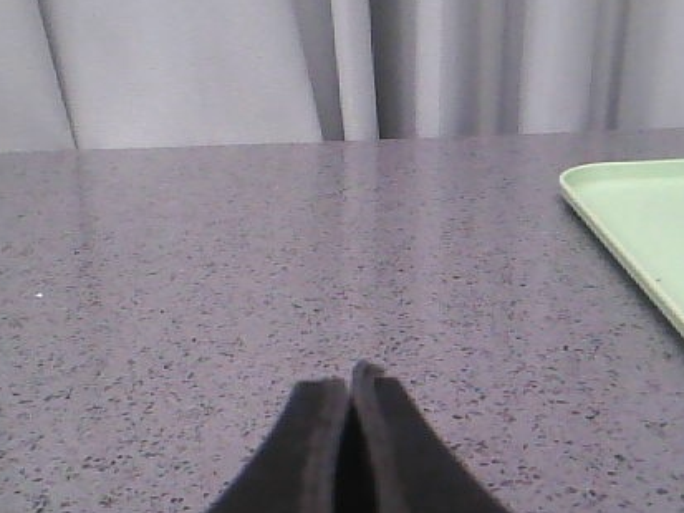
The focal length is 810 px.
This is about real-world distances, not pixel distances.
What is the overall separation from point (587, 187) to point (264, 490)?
44.5 cm

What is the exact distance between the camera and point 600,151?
1.916 ft

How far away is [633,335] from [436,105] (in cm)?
34.8

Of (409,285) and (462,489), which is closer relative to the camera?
(462,489)

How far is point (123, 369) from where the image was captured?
1.050 feet

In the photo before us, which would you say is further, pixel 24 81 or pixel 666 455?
pixel 24 81

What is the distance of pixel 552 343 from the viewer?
32.3 centimetres

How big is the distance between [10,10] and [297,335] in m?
0.399

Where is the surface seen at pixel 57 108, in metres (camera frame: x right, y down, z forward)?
(-0.221, -0.115, 0.632)

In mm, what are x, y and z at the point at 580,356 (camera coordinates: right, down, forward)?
(92, 38, 313)

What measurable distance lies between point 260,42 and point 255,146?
0.260 feet

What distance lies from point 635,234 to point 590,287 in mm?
71

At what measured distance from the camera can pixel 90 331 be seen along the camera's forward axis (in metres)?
0.352

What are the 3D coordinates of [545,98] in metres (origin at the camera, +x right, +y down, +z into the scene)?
(0.160, -0.124, 0.637)

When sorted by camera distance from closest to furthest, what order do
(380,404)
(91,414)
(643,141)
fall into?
(380,404)
(91,414)
(643,141)

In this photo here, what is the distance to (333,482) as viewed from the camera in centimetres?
9.0

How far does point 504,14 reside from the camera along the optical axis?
2.062 feet

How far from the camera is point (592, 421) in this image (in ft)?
0.897

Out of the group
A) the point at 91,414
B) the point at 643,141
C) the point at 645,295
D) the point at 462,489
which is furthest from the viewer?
the point at 643,141

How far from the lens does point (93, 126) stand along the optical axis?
2.111ft

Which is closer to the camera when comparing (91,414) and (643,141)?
(91,414)

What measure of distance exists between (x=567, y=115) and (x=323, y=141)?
0.194 m

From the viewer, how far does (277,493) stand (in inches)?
3.33
